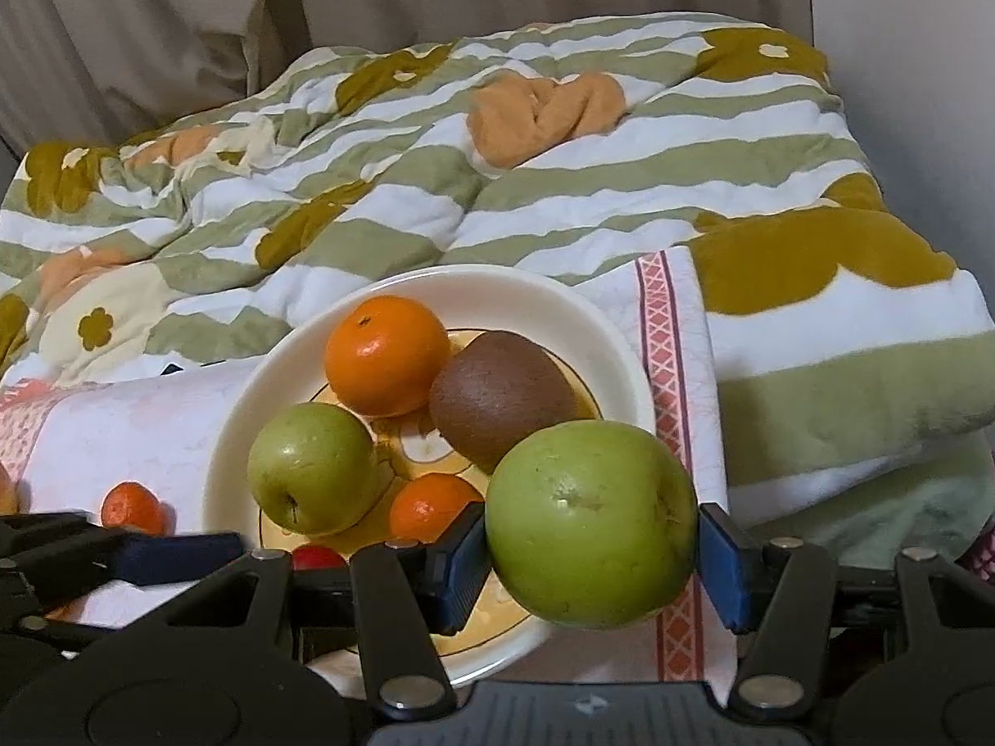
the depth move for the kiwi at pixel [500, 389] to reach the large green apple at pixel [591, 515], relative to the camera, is closer
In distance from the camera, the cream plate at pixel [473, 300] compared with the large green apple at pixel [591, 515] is farther.
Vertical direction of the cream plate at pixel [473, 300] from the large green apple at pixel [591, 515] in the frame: up
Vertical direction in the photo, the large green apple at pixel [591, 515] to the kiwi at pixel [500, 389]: up.
